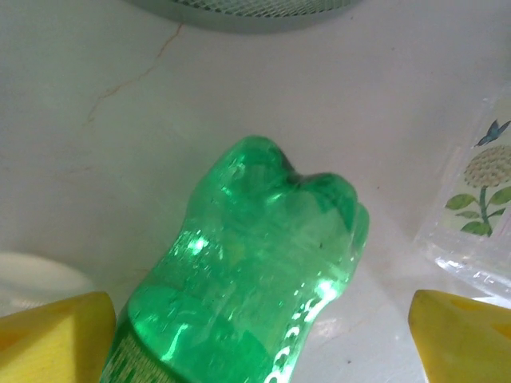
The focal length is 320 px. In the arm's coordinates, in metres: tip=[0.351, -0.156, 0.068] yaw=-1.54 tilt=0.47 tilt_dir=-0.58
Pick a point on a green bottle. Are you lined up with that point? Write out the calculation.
Green bottle: at (267, 249)
Spot straight below the gripper: (261, 307)
Offset right in the picture ≈ 0.002 m
Offset up in the picture ≈ 0.019 m
Picture right, in the arm's axes = (cos(yaw), sin(yaw)) = (cos(-1.54), sin(-1.54)) = (0.031, -1.000)
Picture up, in the arm's axes = (-sin(yaw), cos(yaw)) = (1.000, 0.031)
Move = offset right × picture right + offset up × picture up = 0.002 × (0.031, -1.000) + 0.019 × (1.000, 0.031) = (0.019, -0.001) m
Goal = tip + move = (0.351, -0.156) + (0.019, -0.001) = (0.370, -0.157) m
Length of the move = √(0.019² + (-0.001)²) = 0.019 m
Lined up (within 0.02 m)? 0.019 < 0.02, so yes
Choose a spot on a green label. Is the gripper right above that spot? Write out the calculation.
Green label: at (132, 363)
Spot straight below the gripper: (261, 307)
Offset right in the picture ≈ -0.036 m
Offset up in the picture ≈ -0.008 m
Picture right, in the arm's axes = (cos(yaw), sin(yaw)) = (cos(-1.54), sin(-1.54)) = (0.031, -1.000)
Picture up, in the arm's axes = (-sin(yaw), cos(yaw)) = (1.000, 0.031)
Move = offset right × picture right + offset up × picture up = -0.036 × (0.031, -1.000) + (-0.008) × (1.000, 0.031) = (-0.009, 0.036) m
Goal = tip + move = (0.351, -0.156) + (-0.009, 0.036) = (0.342, -0.120) m
Length of the move = √((-0.009)² + 0.036²) = 0.037 m
Lined up (within 0.02 m)? 0.037 ≥ 0.02, so no
